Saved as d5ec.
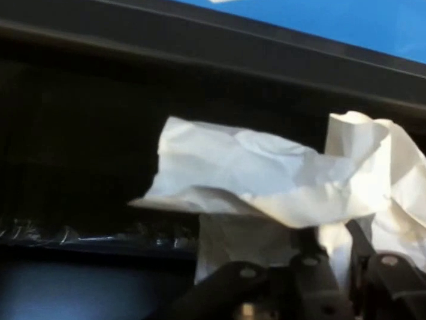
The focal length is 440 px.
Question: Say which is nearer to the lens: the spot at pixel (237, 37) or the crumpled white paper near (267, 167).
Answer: crumpled white paper near (267, 167)

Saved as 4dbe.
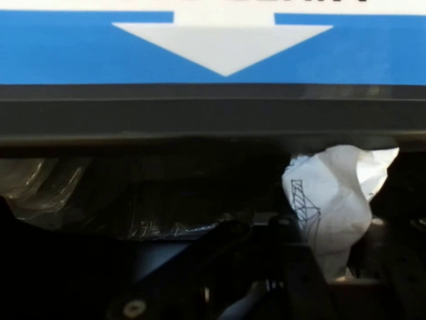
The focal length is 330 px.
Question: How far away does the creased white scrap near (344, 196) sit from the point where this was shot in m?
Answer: 0.12

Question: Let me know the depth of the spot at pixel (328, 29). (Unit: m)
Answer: 0.14

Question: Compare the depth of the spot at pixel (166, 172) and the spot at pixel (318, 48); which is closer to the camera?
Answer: spot at pixel (318, 48)

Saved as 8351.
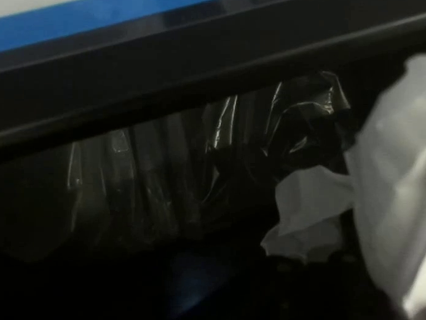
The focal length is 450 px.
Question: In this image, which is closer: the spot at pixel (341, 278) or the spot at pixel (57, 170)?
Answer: spot at pixel (341, 278)

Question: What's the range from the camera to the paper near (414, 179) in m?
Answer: 0.10

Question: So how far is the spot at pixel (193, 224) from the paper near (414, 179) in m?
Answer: 0.44

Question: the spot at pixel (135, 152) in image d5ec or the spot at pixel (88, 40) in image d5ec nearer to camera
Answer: spot at pixel (88, 40) in image d5ec

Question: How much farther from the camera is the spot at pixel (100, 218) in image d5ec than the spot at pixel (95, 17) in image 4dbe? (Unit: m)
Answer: 0.37

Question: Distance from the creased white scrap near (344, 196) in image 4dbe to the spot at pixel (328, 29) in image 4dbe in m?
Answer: 0.08

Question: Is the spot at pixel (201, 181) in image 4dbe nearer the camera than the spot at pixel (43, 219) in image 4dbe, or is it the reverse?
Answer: spot at pixel (43, 219) in image 4dbe

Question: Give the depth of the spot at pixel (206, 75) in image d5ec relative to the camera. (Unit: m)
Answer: 0.16

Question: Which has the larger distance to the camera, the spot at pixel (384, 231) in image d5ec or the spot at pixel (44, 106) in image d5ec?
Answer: spot at pixel (44, 106) in image d5ec

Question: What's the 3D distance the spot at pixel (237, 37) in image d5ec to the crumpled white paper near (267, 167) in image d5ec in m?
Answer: 0.06

